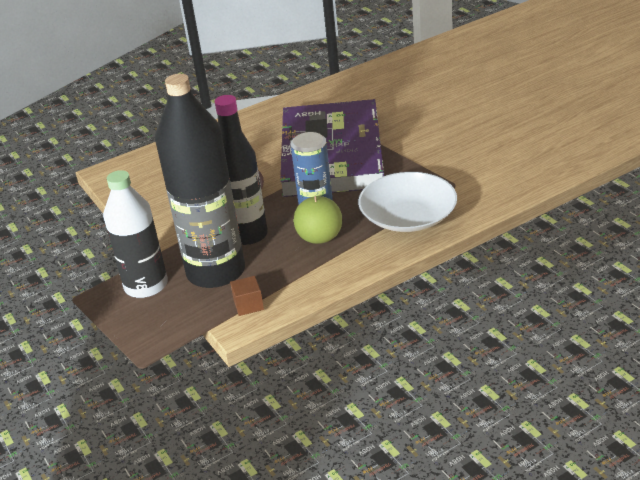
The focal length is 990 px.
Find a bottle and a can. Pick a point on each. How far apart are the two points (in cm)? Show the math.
Bottle: pixel (133, 238), depth: about 135.0 cm
Can: pixel (311, 166), depth: about 145.2 cm
Difference in the image plane: about 26.5 cm
Depth difference = 145.2 - 135.0 = 10.2 cm
Distance = sqrt(difference in the image plane^2 + depth difference^2) = sqrt(26.5^2 + 10.2^2) = 28.4 cm
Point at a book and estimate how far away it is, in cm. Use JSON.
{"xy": [343, 139], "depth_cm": 164.9}
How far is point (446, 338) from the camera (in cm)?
266.0
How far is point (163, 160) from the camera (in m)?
1.303
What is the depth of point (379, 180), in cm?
153.9
